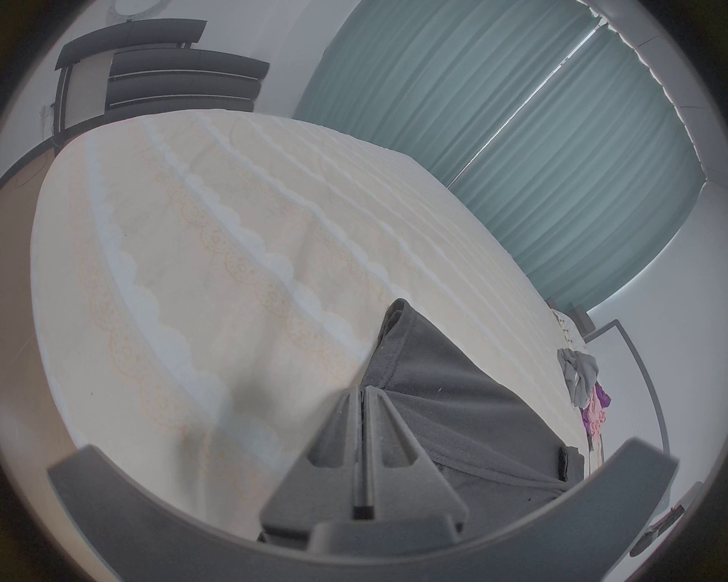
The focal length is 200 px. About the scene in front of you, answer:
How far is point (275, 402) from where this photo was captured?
79mm

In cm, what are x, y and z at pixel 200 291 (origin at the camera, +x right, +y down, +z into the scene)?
(-8.6, 0.0, 8.5)

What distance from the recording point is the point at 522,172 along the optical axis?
3.343 ft

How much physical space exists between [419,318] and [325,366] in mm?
82

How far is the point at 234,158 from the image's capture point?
0.158 metres

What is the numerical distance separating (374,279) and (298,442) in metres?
0.132

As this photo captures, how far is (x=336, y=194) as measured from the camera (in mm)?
222

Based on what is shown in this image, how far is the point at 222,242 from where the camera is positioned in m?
0.107

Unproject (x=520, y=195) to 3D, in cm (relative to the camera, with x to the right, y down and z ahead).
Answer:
(114.9, -70.5, 110.8)

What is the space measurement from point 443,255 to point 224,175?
0.307 meters

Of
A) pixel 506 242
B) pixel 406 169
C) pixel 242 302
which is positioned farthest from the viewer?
pixel 506 242

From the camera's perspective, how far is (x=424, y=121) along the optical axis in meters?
1.157

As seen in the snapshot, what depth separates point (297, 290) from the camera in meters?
0.120

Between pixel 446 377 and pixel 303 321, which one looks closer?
pixel 303 321

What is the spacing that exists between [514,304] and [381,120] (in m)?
1.686

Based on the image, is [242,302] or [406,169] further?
[406,169]

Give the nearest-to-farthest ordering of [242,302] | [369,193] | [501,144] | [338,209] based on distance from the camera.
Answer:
[242,302], [338,209], [369,193], [501,144]

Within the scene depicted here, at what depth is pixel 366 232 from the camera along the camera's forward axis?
20.6 cm

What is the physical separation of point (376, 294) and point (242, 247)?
106mm

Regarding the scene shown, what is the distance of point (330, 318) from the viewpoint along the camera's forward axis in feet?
0.406

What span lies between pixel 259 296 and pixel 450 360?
0.152 m

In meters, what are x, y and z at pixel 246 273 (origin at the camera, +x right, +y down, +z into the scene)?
(-0.069, -0.011, 0.106)

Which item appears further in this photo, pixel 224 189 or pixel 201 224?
pixel 224 189
